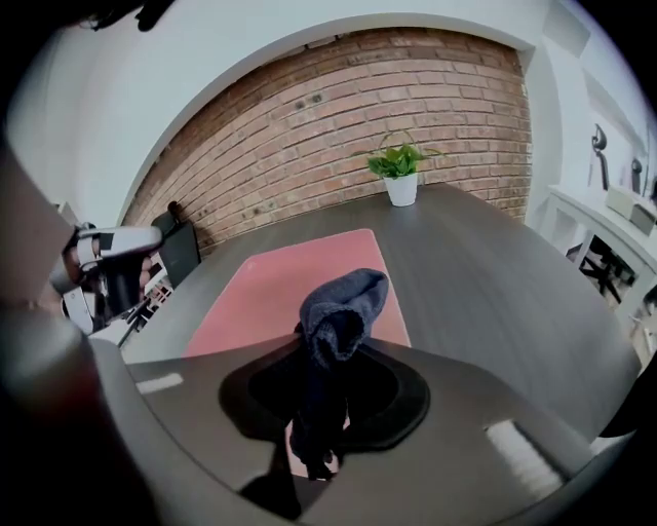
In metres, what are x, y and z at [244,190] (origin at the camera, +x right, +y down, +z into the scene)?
(-0.413, -0.328, 0.674)

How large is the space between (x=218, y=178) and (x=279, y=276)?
70.9 cm

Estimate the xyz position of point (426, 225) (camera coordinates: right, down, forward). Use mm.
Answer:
(231, -75, 327)

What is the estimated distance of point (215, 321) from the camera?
0.275m

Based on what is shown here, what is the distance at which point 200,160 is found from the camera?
1.930 ft

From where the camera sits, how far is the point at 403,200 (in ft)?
1.437

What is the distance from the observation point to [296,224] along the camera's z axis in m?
0.611

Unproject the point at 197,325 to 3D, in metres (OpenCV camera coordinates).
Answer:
(-0.306, 0.159, 0.279)

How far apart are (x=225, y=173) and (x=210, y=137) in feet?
0.656

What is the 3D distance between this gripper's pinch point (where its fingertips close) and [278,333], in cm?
14.5

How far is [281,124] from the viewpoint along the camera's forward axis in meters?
0.497

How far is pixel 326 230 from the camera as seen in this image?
0.467 metres

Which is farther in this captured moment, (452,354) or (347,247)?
(347,247)

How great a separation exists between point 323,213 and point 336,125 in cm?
35.2

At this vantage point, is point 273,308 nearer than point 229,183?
Yes

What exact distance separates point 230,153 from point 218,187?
0.646 ft

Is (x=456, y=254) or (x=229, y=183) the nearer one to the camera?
(x=456, y=254)

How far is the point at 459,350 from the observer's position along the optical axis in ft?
0.401

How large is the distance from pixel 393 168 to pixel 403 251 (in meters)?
0.281

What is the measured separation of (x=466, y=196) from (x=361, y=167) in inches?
15.72

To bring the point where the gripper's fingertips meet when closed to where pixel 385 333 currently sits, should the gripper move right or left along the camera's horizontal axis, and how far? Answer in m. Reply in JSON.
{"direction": "right", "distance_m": 0.076}

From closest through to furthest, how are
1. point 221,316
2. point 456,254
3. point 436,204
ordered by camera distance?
point 456,254 < point 221,316 < point 436,204

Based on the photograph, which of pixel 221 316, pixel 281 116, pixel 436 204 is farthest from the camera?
pixel 281 116

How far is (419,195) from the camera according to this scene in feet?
1.608

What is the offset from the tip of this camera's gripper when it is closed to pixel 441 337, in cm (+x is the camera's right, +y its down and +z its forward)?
(13.6, 3.9, 3.5)

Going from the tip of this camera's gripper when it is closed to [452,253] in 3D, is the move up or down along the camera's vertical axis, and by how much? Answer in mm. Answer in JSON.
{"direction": "up", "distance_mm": 60}

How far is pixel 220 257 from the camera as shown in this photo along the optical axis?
2.000 ft
